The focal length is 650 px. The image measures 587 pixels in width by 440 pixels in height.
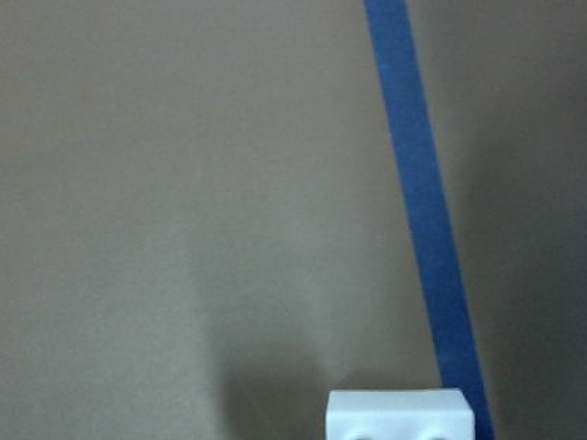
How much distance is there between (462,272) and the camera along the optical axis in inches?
6.58

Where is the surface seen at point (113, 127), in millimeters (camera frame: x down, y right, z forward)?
(-24, -48, 181)

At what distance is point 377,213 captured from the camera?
0.560 ft

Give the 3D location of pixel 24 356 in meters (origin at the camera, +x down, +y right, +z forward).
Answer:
(0.037, -0.073, 0.184)

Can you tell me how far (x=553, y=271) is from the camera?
16.3cm

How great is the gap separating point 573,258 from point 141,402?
0.396ft

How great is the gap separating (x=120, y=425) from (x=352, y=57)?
0.382 feet

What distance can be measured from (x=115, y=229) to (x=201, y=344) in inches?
1.52

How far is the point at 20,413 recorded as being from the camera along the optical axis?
0.184 m

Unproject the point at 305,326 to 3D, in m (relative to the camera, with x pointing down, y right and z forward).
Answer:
(0.028, 0.003, 0.173)

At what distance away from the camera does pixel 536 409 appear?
0.537 feet

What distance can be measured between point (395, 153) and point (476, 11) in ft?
0.136

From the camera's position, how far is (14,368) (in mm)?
184

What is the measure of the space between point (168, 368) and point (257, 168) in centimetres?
5.9

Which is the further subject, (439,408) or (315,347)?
(315,347)

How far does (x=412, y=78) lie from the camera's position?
0.557 ft

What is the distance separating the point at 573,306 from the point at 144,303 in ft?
0.371

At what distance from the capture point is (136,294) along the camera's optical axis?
180 mm

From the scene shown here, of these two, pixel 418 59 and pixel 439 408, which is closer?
pixel 439 408

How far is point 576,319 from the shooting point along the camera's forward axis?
0.162 metres

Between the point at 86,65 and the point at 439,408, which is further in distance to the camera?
the point at 86,65
